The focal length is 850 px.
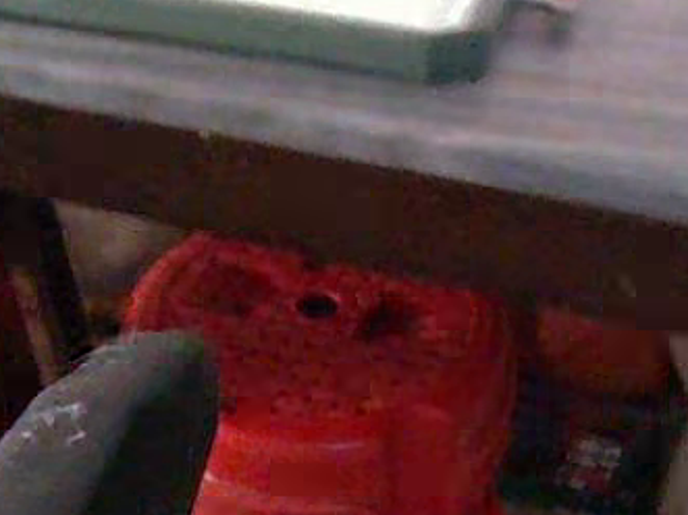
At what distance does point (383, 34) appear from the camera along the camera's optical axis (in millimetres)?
343

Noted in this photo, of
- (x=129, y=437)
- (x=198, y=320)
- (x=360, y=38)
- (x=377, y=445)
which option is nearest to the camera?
(x=129, y=437)

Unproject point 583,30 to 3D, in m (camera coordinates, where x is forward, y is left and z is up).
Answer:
(0.411, -0.116, 0.110)

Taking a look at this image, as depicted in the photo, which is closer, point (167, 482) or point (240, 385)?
point (167, 482)

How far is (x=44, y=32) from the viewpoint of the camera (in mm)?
381

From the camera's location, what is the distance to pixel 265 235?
1.313 feet

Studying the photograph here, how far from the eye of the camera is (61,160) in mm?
424

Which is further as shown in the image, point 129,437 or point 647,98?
point 647,98

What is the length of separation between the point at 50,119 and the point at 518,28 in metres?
0.223

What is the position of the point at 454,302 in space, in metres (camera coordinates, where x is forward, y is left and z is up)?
(0.635, -0.084, -0.034)

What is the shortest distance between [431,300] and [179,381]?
0.556m

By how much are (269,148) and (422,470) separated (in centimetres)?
27.5

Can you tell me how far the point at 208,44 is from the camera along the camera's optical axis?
36.6cm

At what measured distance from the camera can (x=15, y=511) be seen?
64 millimetres

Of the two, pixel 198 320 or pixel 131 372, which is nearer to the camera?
pixel 131 372

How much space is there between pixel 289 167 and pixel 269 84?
40mm

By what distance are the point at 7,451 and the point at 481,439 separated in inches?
20.90

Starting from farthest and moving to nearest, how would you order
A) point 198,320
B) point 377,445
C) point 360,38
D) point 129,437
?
point 198,320, point 377,445, point 360,38, point 129,437

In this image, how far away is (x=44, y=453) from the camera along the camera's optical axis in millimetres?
69

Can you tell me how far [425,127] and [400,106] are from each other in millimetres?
19

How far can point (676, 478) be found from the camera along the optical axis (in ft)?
2.978

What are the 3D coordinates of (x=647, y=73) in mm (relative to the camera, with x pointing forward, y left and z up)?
(369, -133, 81)

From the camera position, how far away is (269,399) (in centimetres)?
55.7
